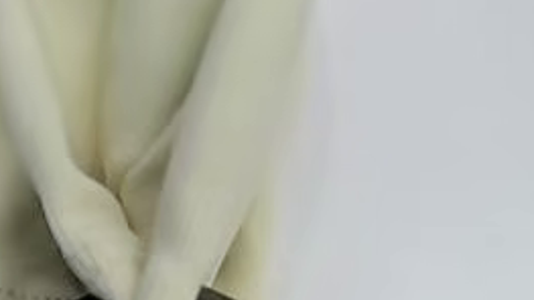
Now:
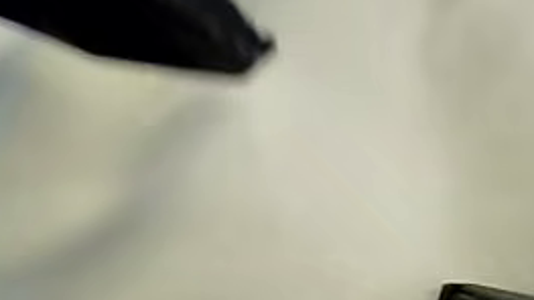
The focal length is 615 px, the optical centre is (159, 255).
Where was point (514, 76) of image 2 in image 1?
out of view
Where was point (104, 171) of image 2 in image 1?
out of view
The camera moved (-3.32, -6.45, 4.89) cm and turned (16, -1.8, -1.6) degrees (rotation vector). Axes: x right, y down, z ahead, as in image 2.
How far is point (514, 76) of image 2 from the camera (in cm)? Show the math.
Same point in image 1: out of view, so can't triangulate
Depth ≈ 11.6 cm
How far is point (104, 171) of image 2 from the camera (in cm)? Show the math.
Same point in image 1: out of view, so can't triangulate
Depth ≈ 10.2 cm
